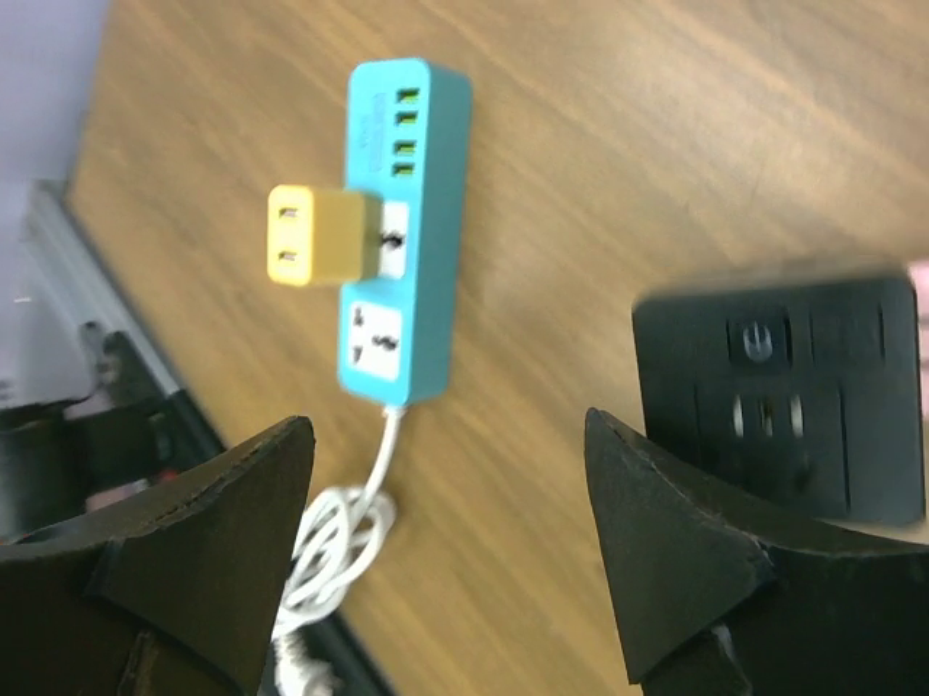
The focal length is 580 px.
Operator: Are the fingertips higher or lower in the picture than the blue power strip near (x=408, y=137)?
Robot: lower
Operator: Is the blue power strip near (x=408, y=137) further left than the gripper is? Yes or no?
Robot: yes
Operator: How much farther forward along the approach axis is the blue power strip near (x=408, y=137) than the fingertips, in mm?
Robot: 151 millimetres
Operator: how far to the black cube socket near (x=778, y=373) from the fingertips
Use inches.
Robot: 3.1 inches
